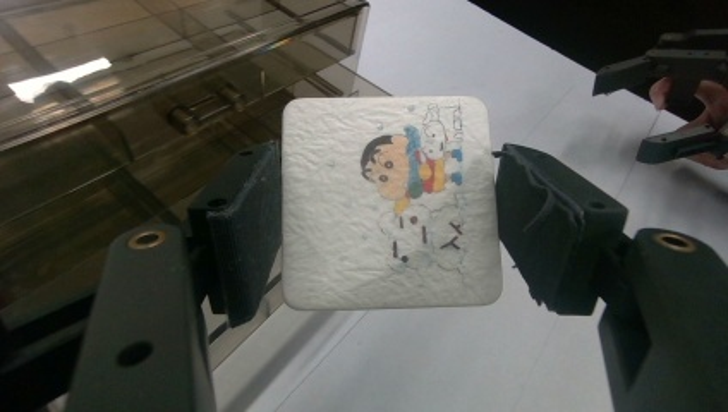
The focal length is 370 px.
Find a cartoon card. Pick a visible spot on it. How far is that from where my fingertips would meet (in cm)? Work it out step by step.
Where the fingertips would meet: pixel (380, 190), depth ≈ 10.8 cm
Cartoon card: pixel (390, 220), depth ≈ 10.6 cm
Forward = object depth - fingertip depth = 10.6 - 10.8 = -0.2 cm
Right of the fingertips ≈ 0.3 cm
Down from the fingertips ≈ 0.9 cm
Total distance = √(forward² + right² + down²) = √((-0.2)² + 0.3² + 0.9²) = 1.0 cm
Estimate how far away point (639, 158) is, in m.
0.273
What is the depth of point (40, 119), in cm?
12.4
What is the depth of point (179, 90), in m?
0.152
